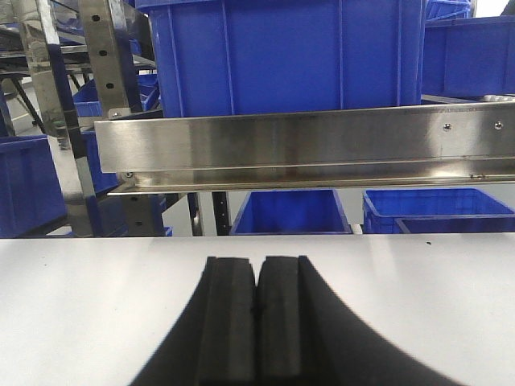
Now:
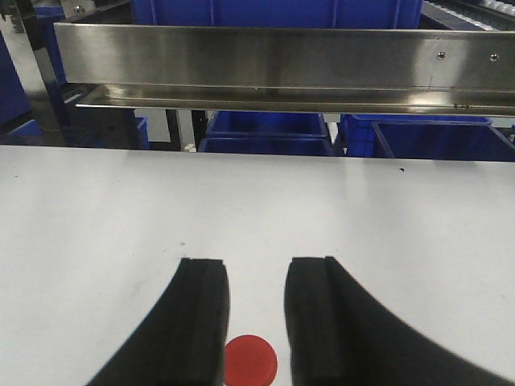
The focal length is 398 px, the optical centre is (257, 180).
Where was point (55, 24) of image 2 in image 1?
[95, 123]
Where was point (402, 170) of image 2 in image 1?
[429, 243]
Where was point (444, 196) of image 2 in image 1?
[477, 265]
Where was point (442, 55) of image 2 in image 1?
[447, 126]
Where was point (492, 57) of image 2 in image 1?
[496, 125]
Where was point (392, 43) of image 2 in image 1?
[398, 118]
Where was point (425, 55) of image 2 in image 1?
[431, 127]
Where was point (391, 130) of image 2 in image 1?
[415, 225]
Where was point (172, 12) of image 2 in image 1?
[198, 106]
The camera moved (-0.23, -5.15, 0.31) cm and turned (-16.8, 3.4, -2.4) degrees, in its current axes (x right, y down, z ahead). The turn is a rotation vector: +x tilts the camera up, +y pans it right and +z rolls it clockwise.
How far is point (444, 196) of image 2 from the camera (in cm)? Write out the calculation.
In image 1: (477, 265)
Lens distortion: small
With the camera's turn undone = (477, 265) rotated by (16.8, -3.4, 2.4) degrees = (442, 154)
Disparity in y = 154 − 196 = -42 px
Pixels from centre = 154 − 180 = -26 px
Depth = (focal length × move down − pixels from centre × move ahead) / disparity = (398 × (-5.15) − (-26) × 0.31) / (-42) = (-2049.7 − (-8.06)) / (-42) = -2041.64 / (-42) = 48.6 cm
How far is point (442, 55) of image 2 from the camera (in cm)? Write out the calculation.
In image 1: (447, 126)
Lens distortion: small
With the camera's turn undone = (447, 126) rotated by (16.8, -3.4, 2.4) degrees = (438, 10)
Disparity in y = 10 − 55 = -45 px
Pixels from centre = 10 − 180 = -170 px
Depth = (focal length × move down − pixels from centre × move ahead) / disparity = (398 × (-5.15) − (-170) × 0.31) / (-45) = (-2049.7 − (-52.7)) / (-45) = -1997 / (-45) = 44.4 cm
